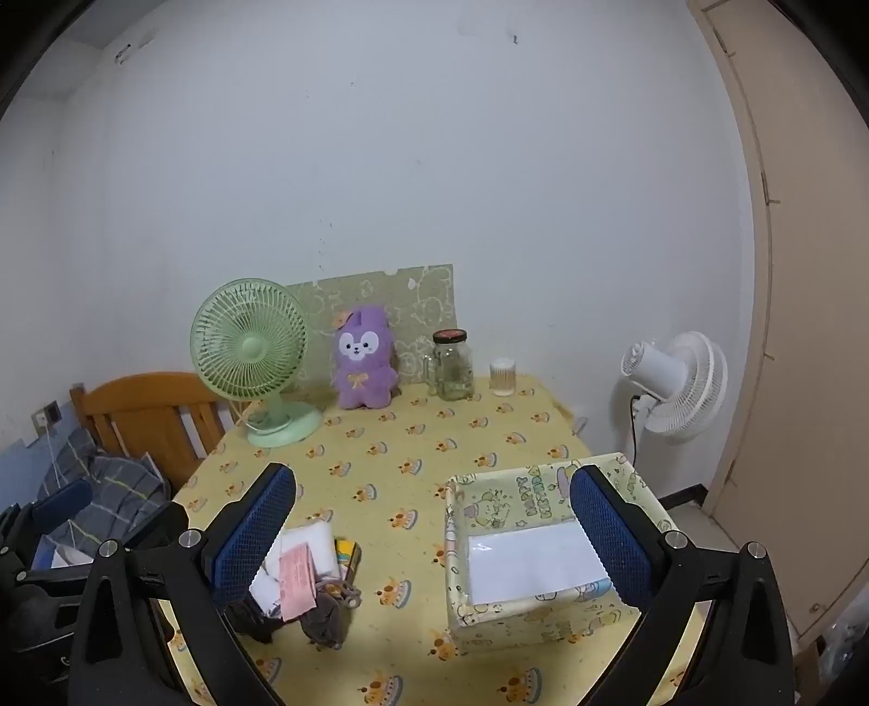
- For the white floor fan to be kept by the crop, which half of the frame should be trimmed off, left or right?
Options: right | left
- left
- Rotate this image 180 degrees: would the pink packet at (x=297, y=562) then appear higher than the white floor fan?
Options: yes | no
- yes
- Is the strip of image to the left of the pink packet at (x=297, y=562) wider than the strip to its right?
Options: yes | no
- no
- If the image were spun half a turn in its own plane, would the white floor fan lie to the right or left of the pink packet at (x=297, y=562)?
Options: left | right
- left
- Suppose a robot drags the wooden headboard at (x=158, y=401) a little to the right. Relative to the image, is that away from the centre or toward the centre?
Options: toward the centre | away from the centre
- toward the centre
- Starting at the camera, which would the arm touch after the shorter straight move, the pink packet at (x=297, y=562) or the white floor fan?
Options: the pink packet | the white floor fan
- the pink packet
